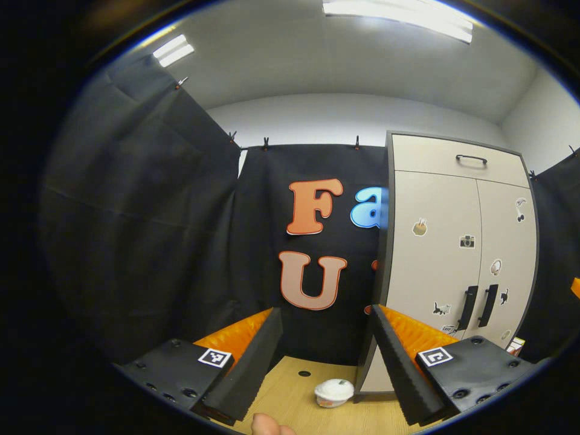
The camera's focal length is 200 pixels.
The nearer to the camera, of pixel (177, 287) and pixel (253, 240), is pixel (177, 287).
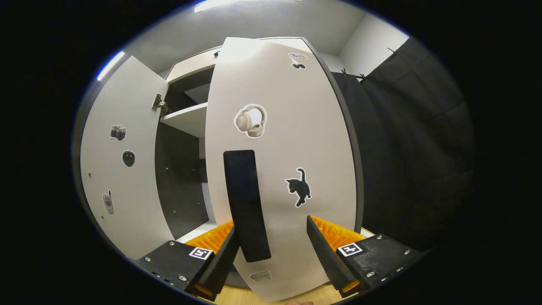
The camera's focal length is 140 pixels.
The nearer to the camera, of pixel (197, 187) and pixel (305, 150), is pixel (305, 150).
